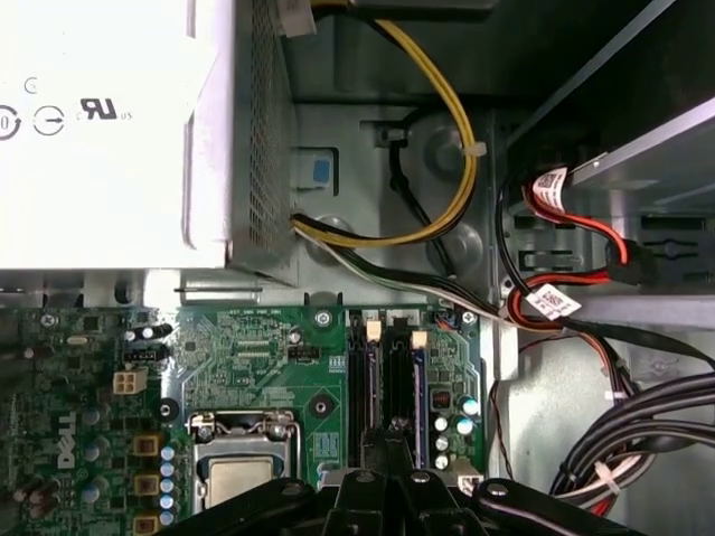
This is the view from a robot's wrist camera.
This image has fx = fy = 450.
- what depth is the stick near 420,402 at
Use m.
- ~0.202 m
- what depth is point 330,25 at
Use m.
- ~0.165 m
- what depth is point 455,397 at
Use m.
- ~0.219 m
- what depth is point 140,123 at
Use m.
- ~0.080 m
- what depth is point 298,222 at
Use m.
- ~0.209 m
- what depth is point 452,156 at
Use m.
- ~0.241 m
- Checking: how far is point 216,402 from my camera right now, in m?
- ~0.214 m
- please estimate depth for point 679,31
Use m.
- ~0.118 m
